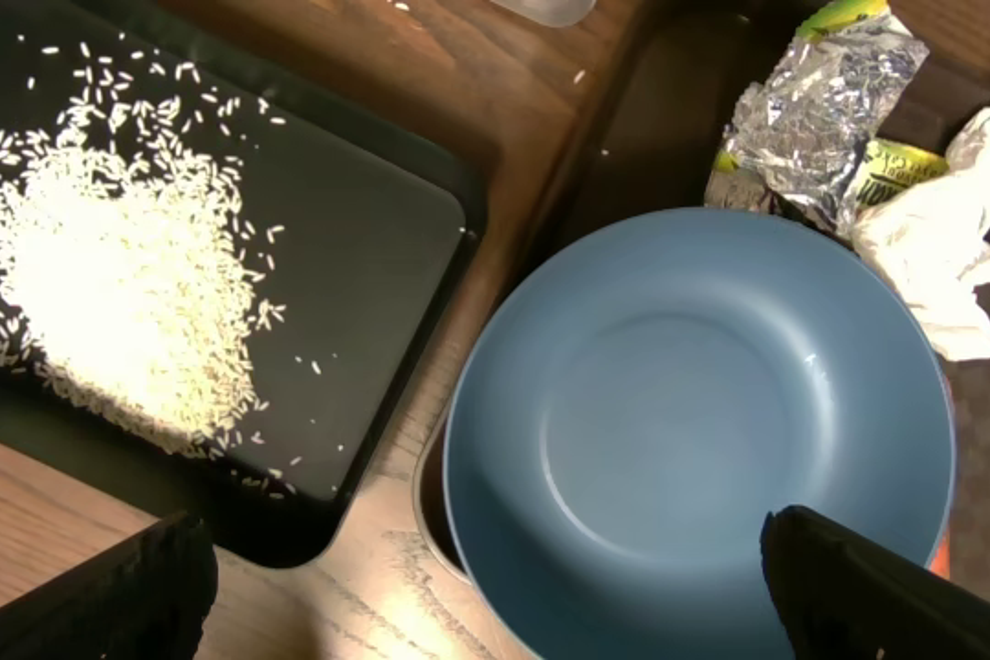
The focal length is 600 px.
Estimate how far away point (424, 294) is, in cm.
27.5
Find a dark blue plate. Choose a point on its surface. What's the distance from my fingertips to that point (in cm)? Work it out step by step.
Where the fingertips would meet: pixel (479, 542), depth ≈ 9.5 cm
Dark blue plate: pixel (701, 422), depth ≈ 27.8 cm
Forward = object depth - fingertip depth = 27.8 - 9.5 = 18.3 cm
Right of the fingertips ≈ 10.2 cm
Down from the fingertips ≈ 0.9 cm
Distance = √(forward² + right² + down²) = √(18.3² + 10.2² + 0.9²) = 21.0 cm
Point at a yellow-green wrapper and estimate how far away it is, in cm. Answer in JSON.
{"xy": [893, 169], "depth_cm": 26.0}
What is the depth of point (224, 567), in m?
0.288
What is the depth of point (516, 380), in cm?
26.0
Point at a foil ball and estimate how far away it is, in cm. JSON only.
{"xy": [820, 99], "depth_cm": 23.1}
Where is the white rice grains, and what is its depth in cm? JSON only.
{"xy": [116, 275], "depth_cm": 27.3}
